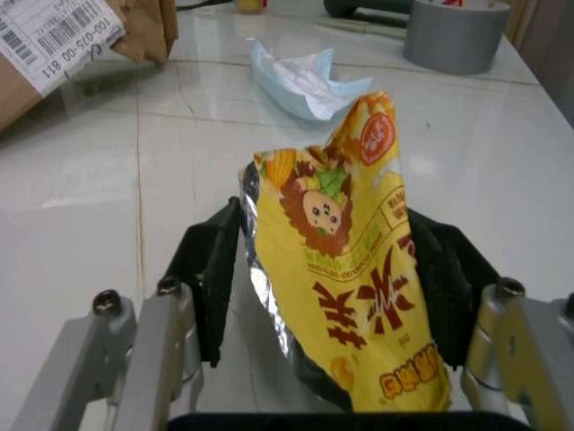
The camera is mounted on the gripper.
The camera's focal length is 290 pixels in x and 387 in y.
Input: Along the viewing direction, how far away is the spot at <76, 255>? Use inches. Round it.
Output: approximately 5 in
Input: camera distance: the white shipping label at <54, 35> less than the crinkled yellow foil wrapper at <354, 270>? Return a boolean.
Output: false
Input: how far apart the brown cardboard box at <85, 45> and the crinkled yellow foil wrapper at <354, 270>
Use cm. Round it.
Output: approximately 24 cm
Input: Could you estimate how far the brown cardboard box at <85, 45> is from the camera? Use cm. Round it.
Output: approximately 22 cm
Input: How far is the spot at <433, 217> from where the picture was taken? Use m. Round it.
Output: approximately 0.16 m
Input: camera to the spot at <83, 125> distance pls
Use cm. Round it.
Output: approximately 22 cm
